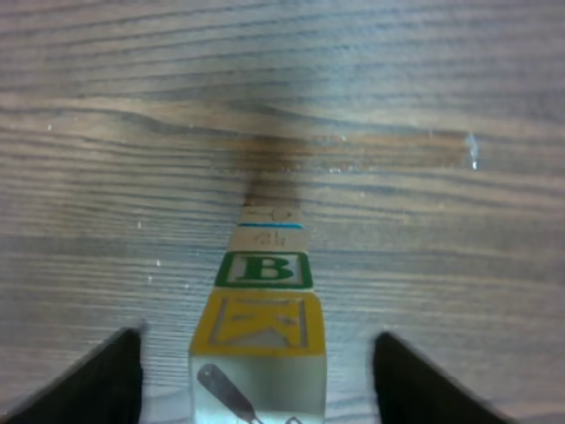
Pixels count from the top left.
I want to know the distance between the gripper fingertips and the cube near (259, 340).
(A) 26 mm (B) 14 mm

B

